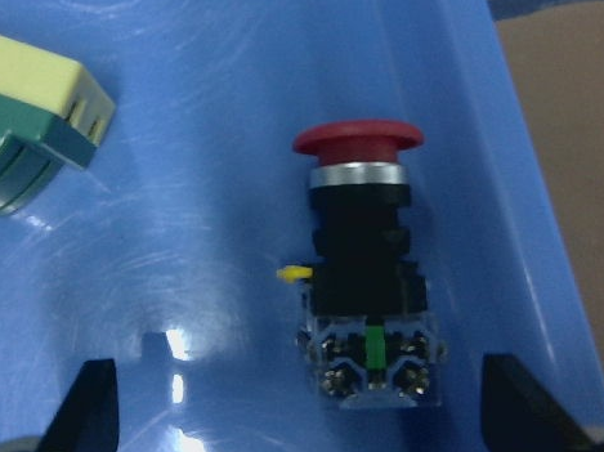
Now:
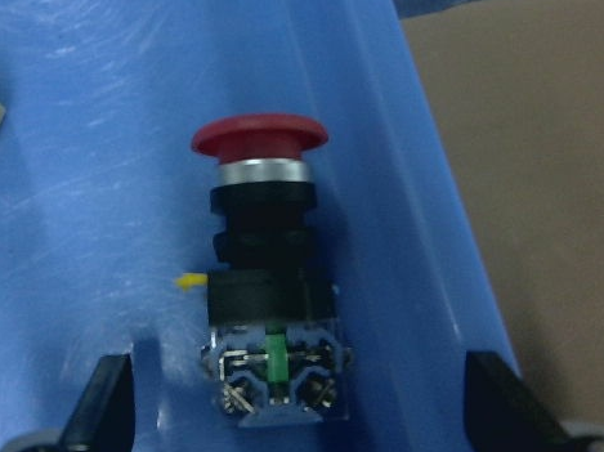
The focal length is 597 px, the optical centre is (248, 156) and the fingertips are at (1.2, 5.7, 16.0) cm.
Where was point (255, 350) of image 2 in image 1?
[356, 339]
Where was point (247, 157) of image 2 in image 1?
[348, 161]
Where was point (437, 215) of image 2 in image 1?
[527, 219]
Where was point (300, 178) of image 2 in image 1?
[396, 180]
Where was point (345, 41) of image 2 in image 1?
[441, 48]
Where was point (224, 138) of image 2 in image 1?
[326, 142]
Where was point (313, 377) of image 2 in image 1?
[409, 366]
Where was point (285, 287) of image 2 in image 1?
[383, 283]
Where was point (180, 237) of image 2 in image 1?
[277, 229]
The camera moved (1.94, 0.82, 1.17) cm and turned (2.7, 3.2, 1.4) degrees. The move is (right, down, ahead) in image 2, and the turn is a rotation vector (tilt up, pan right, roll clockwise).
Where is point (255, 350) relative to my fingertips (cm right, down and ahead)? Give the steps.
Same point in image 1: (356, 339)
Lens distortion: small
With the camera's turn undone = (356, 339) rotated by (-2.7, -3.2, -1.4) degrees = (328, 366)
Parallax in x = 328 − 255 = 73 px
Pixels from centre = 328 − 248 = 80 px
Depth = (focal length × move right − pixels from centre × move ahead) / parallax = (597 × 1.94 − 80 × 1.17) / 73 = (1158.18 − 93.6) / 73 = 1064.58 / 73 = 14.6 cm
Right of the camera = (x − centre x) × depth / focal length = (255 − 248) × 14.6 / 597 = 0.2 cm
Down from the camera = (y − centre y) × depth / focal length = (350 − 156) × 14.6 / 597 = 4.7 cm
From the fingertips = (right, down, depth) − fingertips = (0.2, 4.7, 14.6) − (1.2, 5.7, 16.0) = (-1.0, -1.0, -1.4) cm
Between the fingers? maybe
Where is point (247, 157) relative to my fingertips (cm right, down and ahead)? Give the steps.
Same point in image 1: (348, 161)
Lens distortion: small
With the camera's turn undone = (348, 161) rotated by (-2.7, -3.2, -1.4) degrees = (315, 187)
Parallax in x = 315 − 247 = 68 px
Pixels from centre = 315 − 248 = 67 px
Depth = (focal length × move right − pixels from centre × move ahead) / parallax = (597 × 1.94 − 67 × 1.17) / 68 = (1158.18 − 78.39) / 68 = 1079.79 / 68 = 15.9 cm
Right of the camera = (x − centre x) × depth / focal length = (247 − 248) × 15.9 / 597 = 0.0 cm
Down from the camera = (y − centre y) × depth / focal length = (157 − 156) × 15.9 / 597 = 0.0 cm
From the fingertips = (right, down, depth) − fingertips = (0.0, 0.0, 15.9) − (1.2, 5.7, 16.0) = (-1.2, -5.7, -0.1) cm
Between the fingers? no
